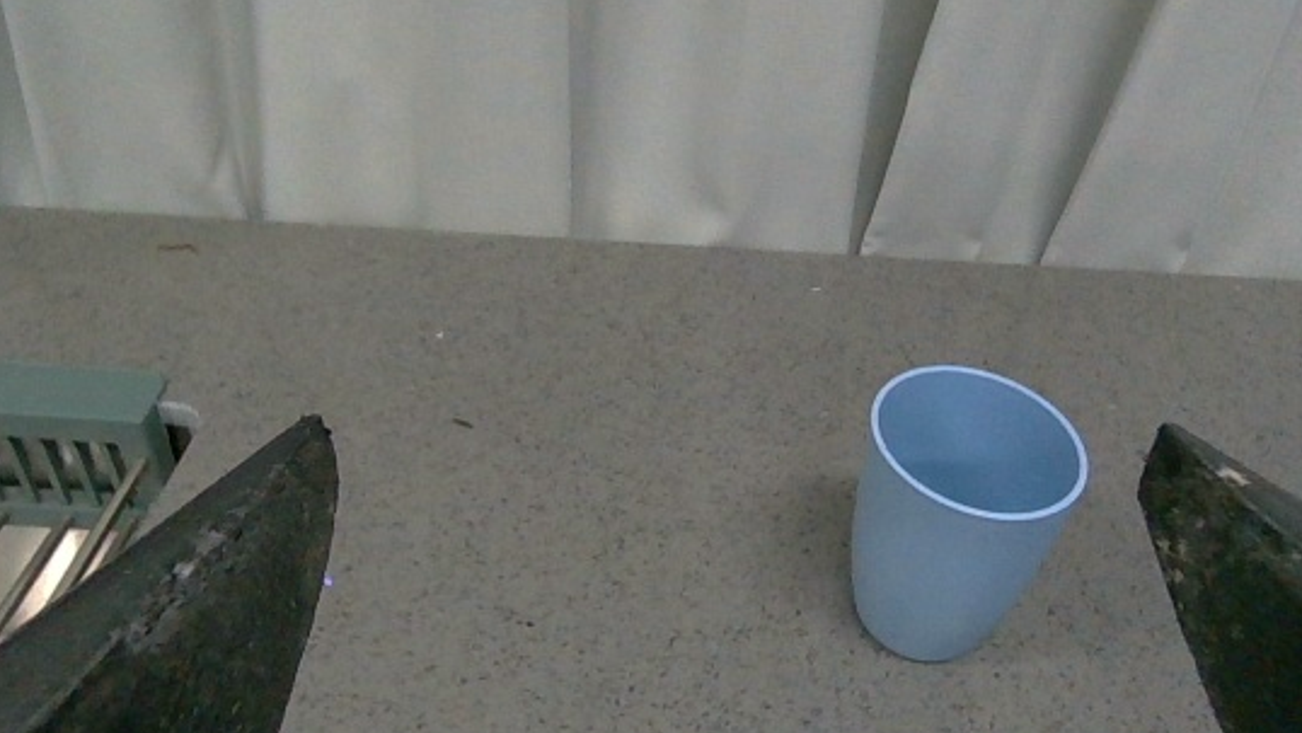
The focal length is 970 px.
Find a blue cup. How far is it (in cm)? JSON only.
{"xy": [961, 511], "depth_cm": 32.7}
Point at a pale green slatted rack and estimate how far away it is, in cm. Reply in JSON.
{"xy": [6, 439], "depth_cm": 47.4}
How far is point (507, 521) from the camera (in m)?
0.445
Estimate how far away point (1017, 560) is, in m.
0.340
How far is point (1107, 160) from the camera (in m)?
0.608
